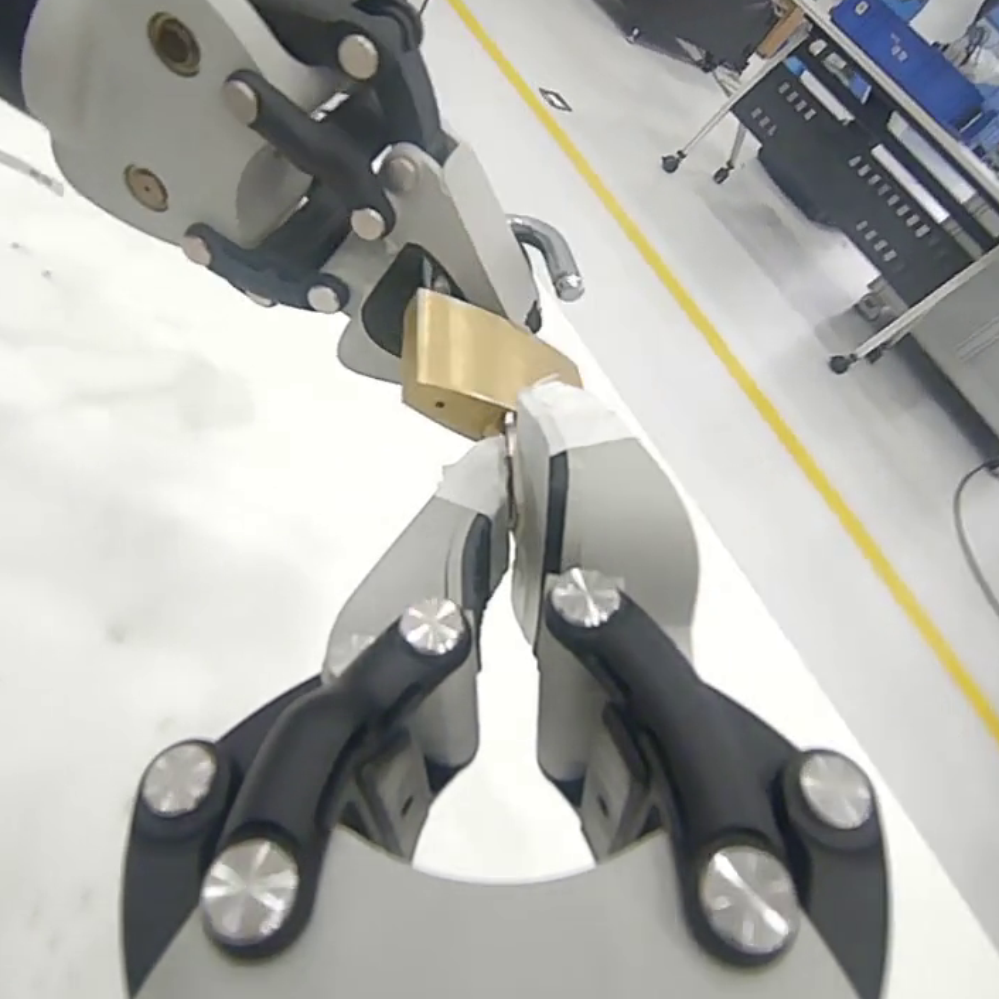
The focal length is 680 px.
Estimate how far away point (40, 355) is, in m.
0.321
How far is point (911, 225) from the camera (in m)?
2.332
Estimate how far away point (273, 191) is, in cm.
15.9
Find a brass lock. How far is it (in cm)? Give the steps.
Location: (471, 377)
Edges: (454, 430), (508, 321)
Apparent size = sqrt((508 - 454)**2 + (430 - 321)**2) = 122 px
Real size ~ 2.9 cm
Distance = focal length * real size / apparent size = 680 * 2.9 / 122 = 16.2 cm
